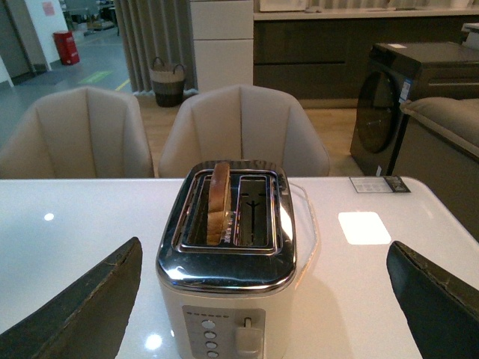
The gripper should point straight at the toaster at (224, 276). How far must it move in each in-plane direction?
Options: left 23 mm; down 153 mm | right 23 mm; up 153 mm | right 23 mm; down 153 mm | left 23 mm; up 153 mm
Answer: left 23 mm; down 153 mm
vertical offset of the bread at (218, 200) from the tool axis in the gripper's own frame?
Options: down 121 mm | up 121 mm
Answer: down 121 mm
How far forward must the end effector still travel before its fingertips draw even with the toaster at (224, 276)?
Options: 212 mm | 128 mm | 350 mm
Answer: 128 mm
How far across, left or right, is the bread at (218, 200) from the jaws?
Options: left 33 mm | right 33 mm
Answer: left 33 mm
